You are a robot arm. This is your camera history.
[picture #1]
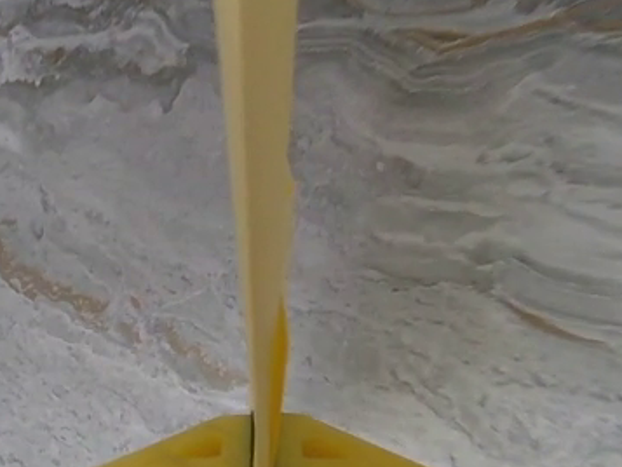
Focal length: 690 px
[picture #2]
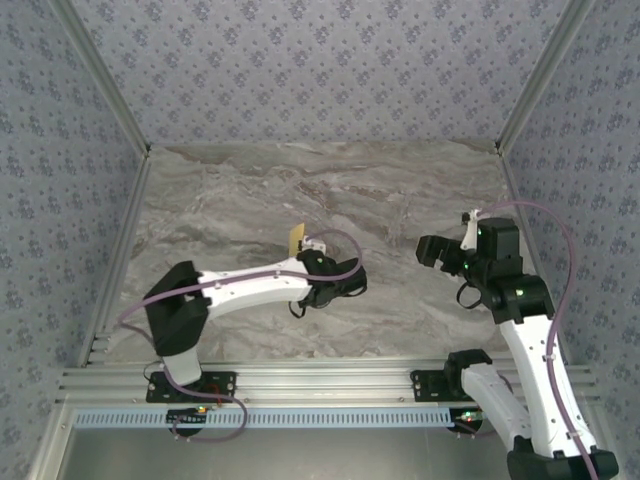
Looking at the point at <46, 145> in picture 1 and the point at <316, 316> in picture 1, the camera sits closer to the point at <316, 316> in picture 1.
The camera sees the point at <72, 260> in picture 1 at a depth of 22.6 cm.
